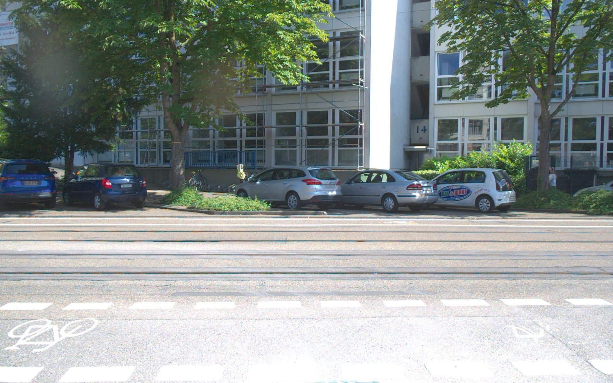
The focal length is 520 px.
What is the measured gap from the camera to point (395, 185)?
17207 mm

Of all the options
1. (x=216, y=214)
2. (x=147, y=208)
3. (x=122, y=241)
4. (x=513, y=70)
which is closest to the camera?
(x=122, y=241)

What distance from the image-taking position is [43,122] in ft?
69.7

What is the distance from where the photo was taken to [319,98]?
1039 inches

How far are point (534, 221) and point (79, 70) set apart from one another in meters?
15.5

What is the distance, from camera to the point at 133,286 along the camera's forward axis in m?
6.51

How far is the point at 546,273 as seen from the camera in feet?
24.3

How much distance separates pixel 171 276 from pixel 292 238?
3.82 m

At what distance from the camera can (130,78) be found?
860 inches

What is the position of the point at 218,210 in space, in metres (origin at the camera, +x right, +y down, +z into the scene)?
(-2.87, 0.65, 15.97)

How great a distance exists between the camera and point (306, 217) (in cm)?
1566

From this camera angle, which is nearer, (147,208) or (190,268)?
(190,268)

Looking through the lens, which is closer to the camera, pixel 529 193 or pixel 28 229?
pixel 28 229

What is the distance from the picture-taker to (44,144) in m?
22.1

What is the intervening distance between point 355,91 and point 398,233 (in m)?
15.2

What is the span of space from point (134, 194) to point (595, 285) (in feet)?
46.1

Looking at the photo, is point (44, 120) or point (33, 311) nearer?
point (33, 311)

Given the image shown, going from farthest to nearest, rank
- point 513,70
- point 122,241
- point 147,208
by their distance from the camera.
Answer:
point 513,70 > point 147,208 > point 122,241

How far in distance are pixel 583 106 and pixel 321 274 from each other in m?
27.2

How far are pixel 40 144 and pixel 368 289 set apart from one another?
20.0 meters

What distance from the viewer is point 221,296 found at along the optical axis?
6.15m

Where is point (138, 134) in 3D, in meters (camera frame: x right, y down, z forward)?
(-10.56, -3.12, 31.45)

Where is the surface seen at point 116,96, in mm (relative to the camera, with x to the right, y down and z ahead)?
(-8821, -3962, 23315)
